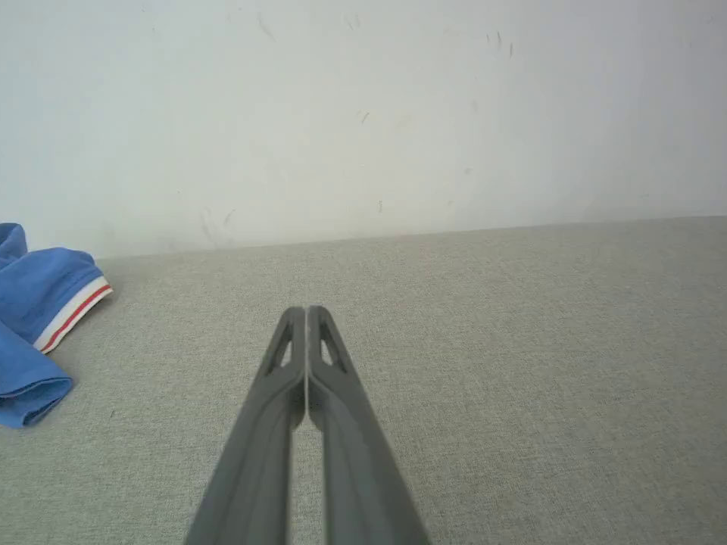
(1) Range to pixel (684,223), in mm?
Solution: approx. 511 millimeters
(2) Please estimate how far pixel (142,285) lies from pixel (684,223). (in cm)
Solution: approx. 66.3 centimeters
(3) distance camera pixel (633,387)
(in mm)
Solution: approx. 269 millimeters
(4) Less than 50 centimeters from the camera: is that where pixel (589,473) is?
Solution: yes
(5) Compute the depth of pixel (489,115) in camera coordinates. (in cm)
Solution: approx. 52.6 centimeters
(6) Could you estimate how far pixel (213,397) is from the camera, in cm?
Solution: approx. 24.8 centimeters
